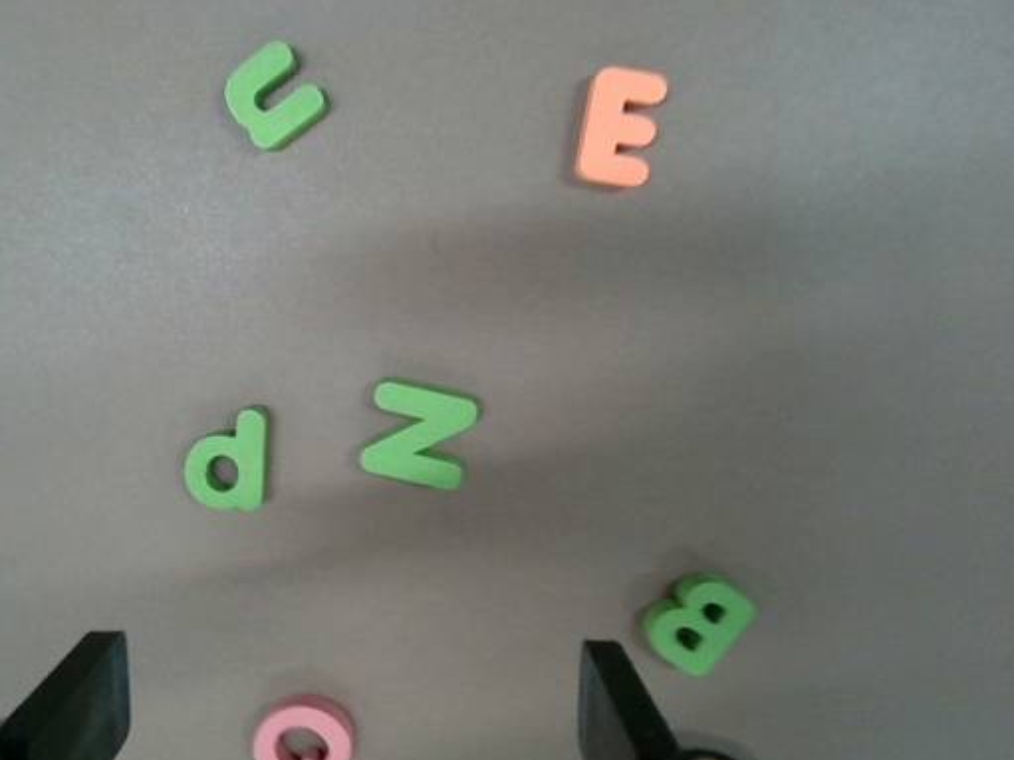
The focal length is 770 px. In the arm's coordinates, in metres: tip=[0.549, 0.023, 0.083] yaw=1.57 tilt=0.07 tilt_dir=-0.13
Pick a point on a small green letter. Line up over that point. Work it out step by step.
Small green letter: pixel (245, 445)
Where the gripper would land: (373, 536)
Gap right in the picture ≈ -0.038 m
Gap up in the picture ≈ 0.033 m
Picture right, in the arm's axes = (cos(yaw), sin(yaw)) = (cos(1.57), sin(1.57)) = (0.001, 1.000)
Picture up, in the arm's axes = (-sin(yaw), cos(yaw)) = (-1.000, 0.001)
Move = gap right · picture right + gap up · picture up = -0.038 · (0.001, 1.000) + 0.033 · (-1.000, 0.001) = (-0.033, -0.038) m
Goal = tip + move = (0.549, 0.023) + (-0.033, -0.038) = (0.516, -0.015) m
Length of the move = √((-0.033)² + (-0.038)²) = 0.050 m
Already lined up (within 0.02 m)? 0.050 ≥ 0.02, so no
